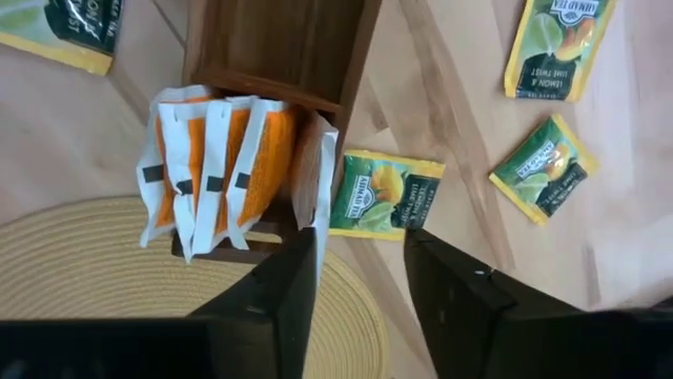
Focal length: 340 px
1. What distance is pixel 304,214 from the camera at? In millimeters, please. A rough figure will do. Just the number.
156
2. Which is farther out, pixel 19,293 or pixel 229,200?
pixel 19,293
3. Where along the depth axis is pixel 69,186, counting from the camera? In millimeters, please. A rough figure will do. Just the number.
203
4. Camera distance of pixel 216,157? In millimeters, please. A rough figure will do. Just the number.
135
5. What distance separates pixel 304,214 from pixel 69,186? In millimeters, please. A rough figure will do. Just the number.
153
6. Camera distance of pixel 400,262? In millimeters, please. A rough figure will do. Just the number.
274
